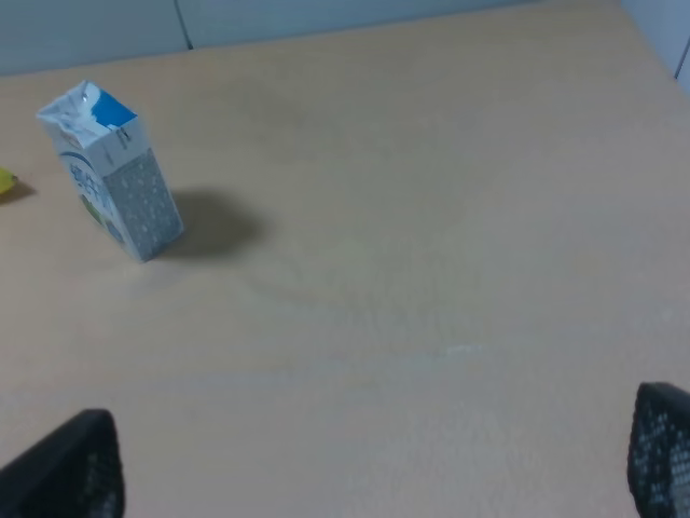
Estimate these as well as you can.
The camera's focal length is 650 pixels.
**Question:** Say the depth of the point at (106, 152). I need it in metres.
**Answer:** Depth: 0.409 m.

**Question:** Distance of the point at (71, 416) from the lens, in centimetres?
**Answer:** It's about 41.4 cm away.

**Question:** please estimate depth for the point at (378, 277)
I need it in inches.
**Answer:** 18.6 in.

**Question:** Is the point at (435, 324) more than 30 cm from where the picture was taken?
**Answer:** Yes.

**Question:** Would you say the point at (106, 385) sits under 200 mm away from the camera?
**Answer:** No.

